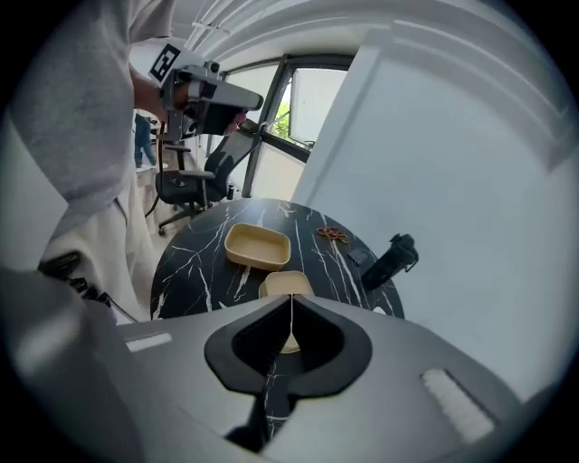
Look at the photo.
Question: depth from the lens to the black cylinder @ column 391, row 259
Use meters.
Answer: 0.355 meters

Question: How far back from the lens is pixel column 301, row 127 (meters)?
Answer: 1.297 meters

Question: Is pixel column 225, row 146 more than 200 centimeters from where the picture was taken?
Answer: no

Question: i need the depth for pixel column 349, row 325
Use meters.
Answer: 0.061 meters

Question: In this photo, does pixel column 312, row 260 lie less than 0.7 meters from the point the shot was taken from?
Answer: yes

